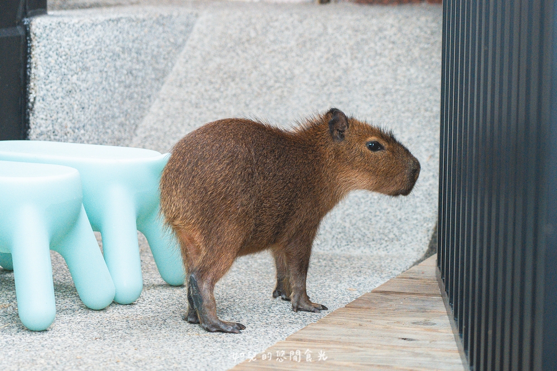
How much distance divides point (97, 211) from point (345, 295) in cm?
133

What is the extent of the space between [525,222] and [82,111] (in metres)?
4.12

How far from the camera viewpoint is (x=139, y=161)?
3.15m

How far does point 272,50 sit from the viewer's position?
5531 mm

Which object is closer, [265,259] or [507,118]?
[507,118]

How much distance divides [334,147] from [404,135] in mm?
1819

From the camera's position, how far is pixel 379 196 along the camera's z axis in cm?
461

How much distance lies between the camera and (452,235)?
2.94m

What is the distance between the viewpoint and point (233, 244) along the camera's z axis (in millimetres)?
2748

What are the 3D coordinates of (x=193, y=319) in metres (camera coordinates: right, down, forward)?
(-0.38, 0.60, 2.85)

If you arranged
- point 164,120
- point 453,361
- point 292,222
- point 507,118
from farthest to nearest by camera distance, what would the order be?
1. point 164,120
2. point 292,222
3. point 453,361
4. point 507,118

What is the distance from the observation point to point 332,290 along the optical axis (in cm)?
343

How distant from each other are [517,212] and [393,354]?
1024mm

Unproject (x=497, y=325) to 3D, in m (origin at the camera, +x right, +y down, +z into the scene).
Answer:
(0.62, 0.39, 1.79)

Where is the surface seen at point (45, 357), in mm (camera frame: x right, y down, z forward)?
(-879, 650, 2400)

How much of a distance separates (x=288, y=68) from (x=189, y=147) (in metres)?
2.78

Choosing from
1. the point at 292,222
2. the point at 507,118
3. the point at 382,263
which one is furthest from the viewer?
the point at 382,263

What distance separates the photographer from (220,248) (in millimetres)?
2723

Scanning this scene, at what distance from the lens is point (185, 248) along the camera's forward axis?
9.34 feet

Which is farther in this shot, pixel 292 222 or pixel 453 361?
pixel 292 222

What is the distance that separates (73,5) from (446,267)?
487 centimetres

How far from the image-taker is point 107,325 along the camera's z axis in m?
2.80

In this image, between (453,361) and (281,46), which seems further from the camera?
(281,46)
